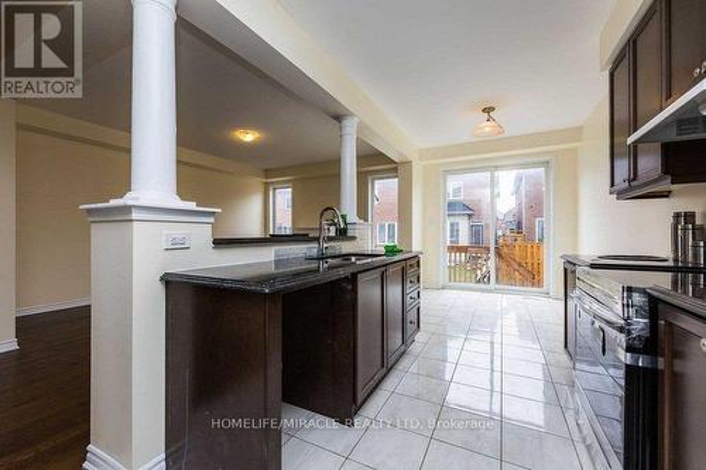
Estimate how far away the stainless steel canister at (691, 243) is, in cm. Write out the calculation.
Opposite edges: (691, 224), (691, 263)
Real size: about 23.3 cm
Size in pixels = 263 - 224 = 39 px
Focal length: about 300 px
Distance from the camera = focal length * real size / size in pixels = 300 * 23.3 / 39 = 179.2 cm
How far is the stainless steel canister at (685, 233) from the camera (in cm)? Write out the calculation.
Opposite edges: (684, 210), (682, 262)
Real size: about 32.3 cm
Size in pixels = sqrt((684 - 682)^2 + (262 - 210)^2) = 52 px
Distance from the camera = focal length * real size / size in pixels = 300 * 32.3 / 52 = 186.3 cm
